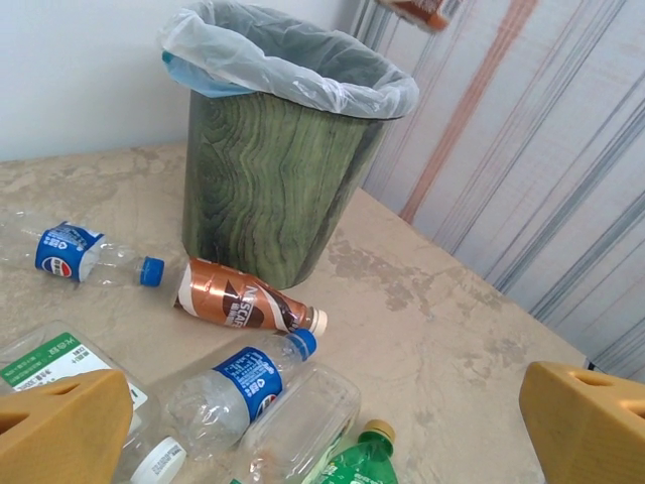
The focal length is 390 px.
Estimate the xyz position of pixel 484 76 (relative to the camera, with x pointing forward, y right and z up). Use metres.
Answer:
(0.645, 0.274, 0.270)

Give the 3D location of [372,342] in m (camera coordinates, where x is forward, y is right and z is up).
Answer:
(0.473, 0.065, -0.124)

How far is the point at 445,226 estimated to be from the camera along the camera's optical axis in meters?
0.756

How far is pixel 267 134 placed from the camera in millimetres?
345

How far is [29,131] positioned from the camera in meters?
0.534

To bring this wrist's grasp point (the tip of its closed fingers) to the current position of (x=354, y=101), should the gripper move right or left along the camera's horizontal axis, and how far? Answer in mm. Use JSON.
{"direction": "right", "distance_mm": 28}

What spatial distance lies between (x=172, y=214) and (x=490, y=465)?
0.481 metres

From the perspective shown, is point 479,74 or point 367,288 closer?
point 367,288

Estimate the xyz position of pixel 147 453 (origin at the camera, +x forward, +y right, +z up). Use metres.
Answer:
(0.275, -0.121, -0.151)

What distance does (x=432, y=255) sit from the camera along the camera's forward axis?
67.2 centimetres

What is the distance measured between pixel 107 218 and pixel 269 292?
0.245m

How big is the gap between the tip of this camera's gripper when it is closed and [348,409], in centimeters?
25.0

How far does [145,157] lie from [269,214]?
0.335 m

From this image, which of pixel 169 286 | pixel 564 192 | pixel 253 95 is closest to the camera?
pixel 253 95

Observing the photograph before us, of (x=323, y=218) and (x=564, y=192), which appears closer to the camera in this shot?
(x=323, y=218)

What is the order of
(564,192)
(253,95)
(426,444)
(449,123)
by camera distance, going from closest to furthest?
(253,95) → (426,444) → (564,192) → (449,123)

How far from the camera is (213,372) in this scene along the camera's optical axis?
0.319 m

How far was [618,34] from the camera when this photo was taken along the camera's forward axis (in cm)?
52.2

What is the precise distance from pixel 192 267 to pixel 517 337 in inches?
18.42

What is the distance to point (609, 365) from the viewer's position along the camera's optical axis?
627 mm

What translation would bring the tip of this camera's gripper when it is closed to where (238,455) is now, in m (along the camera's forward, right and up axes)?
(0.199, -0.061, -0.128)

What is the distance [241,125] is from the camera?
1.140 feet

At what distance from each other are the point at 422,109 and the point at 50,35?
1.910 ft

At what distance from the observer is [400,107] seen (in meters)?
0.352

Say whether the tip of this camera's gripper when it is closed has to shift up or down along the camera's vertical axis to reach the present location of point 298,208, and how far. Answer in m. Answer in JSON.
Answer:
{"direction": "up", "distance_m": 0.066}

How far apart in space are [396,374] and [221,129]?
0.323m

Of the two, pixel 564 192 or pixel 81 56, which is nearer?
pixel 81 56
